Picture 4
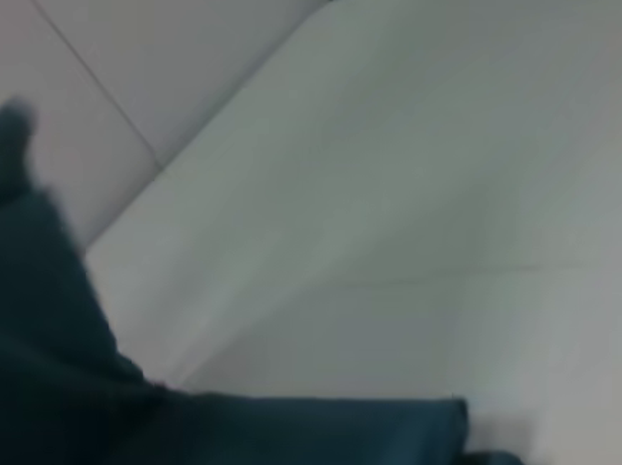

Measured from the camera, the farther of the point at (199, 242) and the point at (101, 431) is the point at (199, 242).
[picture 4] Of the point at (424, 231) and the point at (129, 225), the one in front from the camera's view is the point at (424, 231).
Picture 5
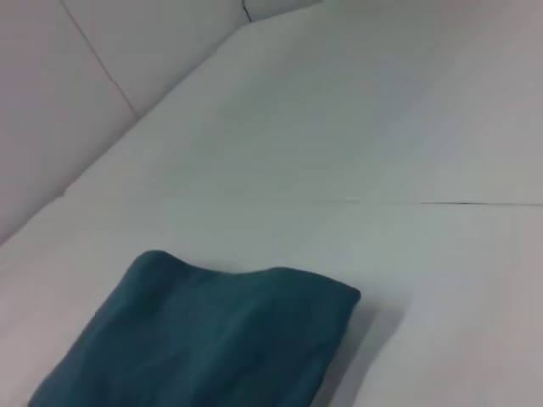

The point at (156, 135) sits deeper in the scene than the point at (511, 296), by 563 mm.
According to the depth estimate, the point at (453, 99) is 547 mm from the camera.
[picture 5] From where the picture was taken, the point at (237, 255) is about 510 mm away.
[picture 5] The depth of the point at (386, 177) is 495 mm.
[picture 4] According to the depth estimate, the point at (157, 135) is 1048 mm from the camera.
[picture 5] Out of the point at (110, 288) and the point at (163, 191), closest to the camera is the point at (110, 288).
